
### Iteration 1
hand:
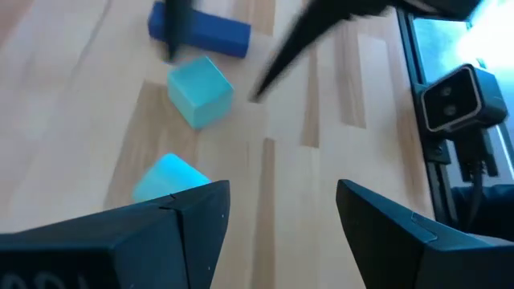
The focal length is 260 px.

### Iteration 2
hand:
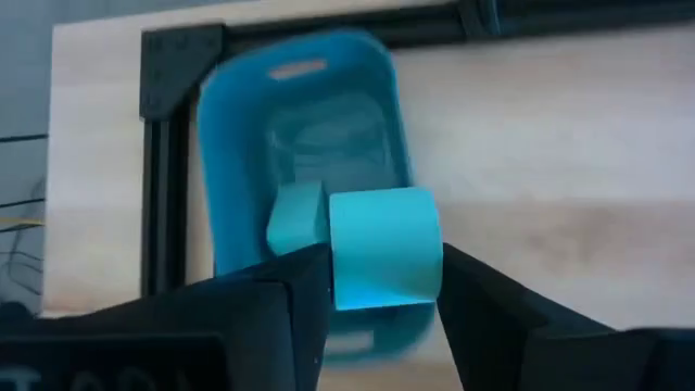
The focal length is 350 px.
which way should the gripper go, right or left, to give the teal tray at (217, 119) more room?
right

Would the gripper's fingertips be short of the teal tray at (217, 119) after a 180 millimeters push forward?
nope

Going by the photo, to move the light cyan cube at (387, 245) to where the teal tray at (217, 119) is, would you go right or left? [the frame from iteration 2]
left

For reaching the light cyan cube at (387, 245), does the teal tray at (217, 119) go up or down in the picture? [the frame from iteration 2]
down

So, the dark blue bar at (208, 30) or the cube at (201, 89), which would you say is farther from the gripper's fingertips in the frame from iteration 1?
the dark blue bar

